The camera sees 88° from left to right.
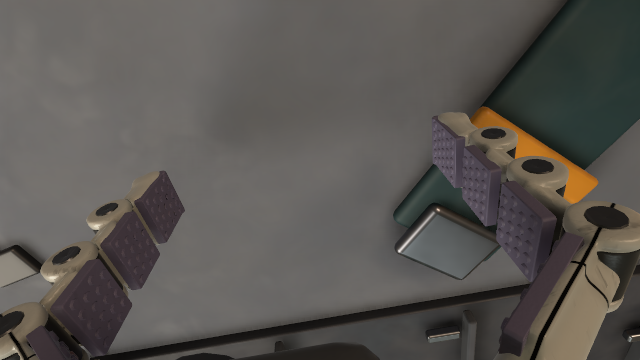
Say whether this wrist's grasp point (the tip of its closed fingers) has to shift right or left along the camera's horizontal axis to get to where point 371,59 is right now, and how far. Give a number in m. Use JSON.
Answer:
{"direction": "right", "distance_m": 0.032}

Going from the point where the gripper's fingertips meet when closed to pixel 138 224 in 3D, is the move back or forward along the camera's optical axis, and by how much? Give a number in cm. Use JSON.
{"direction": "back", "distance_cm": 2.9}

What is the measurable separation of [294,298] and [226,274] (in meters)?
0.05

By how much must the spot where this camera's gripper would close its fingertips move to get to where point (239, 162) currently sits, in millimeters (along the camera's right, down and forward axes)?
(-35, -3, 30)

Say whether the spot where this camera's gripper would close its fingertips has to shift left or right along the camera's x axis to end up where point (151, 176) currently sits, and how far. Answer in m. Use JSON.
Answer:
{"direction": "left", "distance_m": 0.062}

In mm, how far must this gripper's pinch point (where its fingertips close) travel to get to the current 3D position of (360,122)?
43

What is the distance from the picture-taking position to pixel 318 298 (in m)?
0.24

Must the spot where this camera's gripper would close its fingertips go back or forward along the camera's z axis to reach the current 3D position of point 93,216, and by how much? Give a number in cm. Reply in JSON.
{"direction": "back", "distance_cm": 2.8}

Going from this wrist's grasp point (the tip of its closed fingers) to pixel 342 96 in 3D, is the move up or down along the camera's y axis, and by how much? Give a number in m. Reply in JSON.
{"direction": "up", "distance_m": 0.034}

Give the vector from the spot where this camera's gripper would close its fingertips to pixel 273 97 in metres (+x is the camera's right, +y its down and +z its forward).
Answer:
(-0.014, -0.034, 0.013)

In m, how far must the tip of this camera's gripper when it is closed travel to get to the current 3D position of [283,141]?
0.03

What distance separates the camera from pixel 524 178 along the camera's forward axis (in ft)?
0.30

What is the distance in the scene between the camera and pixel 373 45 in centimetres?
15.3

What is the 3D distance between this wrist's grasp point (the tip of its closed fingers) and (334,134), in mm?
34

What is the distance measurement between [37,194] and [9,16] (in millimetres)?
91

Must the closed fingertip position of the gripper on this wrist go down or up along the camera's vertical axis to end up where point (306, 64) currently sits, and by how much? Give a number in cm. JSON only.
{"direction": "up", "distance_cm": 4.7}

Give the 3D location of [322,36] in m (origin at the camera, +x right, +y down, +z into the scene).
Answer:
(0.001, -0.064, 0.150)

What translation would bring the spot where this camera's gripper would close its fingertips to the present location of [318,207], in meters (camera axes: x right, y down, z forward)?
(0.007, 0.023, 0.048)

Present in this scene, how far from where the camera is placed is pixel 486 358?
0.889ft

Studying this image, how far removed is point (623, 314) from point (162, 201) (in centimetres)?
32.6
